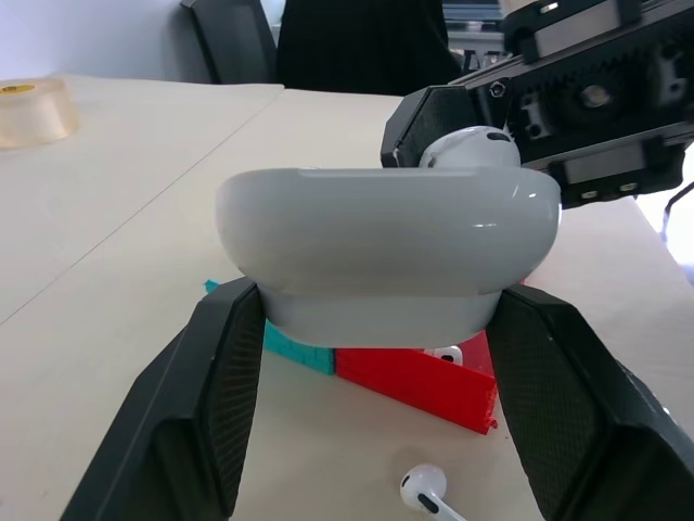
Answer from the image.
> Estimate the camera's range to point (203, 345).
approx. 0.069 metres
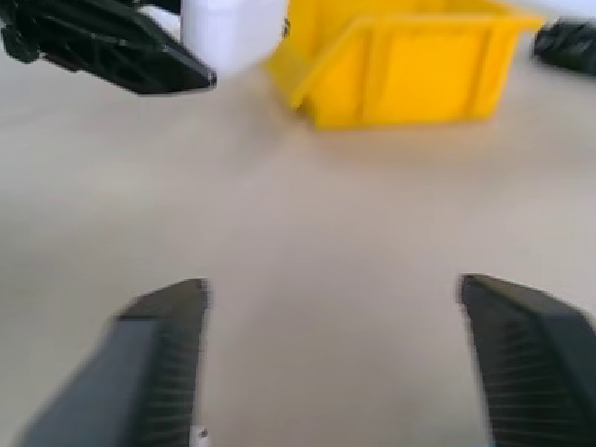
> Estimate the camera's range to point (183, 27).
approx. 0.212 metres
